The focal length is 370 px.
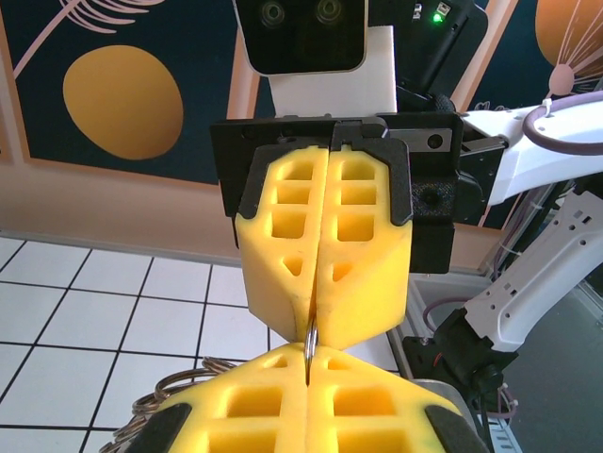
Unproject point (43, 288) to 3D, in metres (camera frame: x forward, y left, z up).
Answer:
(0.537, 0.372, -0.087)

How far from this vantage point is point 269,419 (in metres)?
0.060

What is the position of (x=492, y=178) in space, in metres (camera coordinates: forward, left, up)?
(0.253, -0.132, 0.034)

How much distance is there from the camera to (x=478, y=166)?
0.243 m

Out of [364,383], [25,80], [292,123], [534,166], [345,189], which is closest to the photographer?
[364,383]

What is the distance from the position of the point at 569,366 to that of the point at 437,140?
0.707 m

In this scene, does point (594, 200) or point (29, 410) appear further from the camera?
point (29, 410)

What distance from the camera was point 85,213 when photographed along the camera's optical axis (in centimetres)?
67.5

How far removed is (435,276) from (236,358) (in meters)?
0.468

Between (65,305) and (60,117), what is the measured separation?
0.954 ft

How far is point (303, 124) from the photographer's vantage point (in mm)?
146

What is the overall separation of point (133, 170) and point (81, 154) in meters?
0.083

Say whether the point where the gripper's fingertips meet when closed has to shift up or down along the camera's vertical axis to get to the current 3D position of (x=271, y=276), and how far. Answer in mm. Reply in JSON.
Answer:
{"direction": "up", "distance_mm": 22}

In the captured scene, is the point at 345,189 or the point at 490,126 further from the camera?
the point at 490,126

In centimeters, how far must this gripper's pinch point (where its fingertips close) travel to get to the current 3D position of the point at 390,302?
3.0

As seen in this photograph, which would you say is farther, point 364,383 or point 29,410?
point 29,410

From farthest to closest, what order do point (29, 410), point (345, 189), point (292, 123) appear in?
1. point (29, 410)
2. point (292, 123)
3. point (345, 189)

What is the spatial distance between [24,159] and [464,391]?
752 mm

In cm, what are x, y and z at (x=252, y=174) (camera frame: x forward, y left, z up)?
(12.4, 1.6, 1.8)

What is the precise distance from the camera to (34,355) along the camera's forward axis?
45.5 centimetres

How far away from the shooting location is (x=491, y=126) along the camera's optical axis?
27.2cm

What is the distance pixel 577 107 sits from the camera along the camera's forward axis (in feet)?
0.956

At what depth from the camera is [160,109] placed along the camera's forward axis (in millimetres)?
587

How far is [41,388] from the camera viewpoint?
0.426 m

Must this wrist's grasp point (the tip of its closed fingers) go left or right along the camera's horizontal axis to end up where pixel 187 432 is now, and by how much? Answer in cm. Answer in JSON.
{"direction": "left", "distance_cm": 1.9}

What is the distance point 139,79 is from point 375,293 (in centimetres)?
58.1

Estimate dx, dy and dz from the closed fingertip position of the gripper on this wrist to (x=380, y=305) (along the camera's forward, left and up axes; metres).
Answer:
(0.009, -0.021, 0.013)
